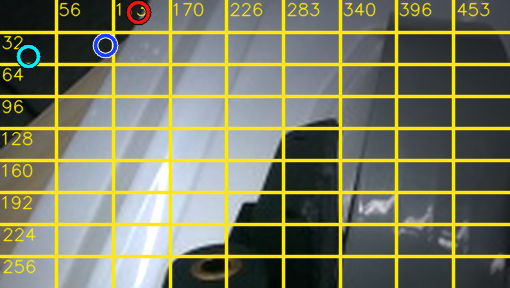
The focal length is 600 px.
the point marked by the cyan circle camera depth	1.49 meters.
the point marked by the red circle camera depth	1.49 meters.
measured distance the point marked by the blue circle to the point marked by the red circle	0.11 meters.
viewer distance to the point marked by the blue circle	1.45 meters.
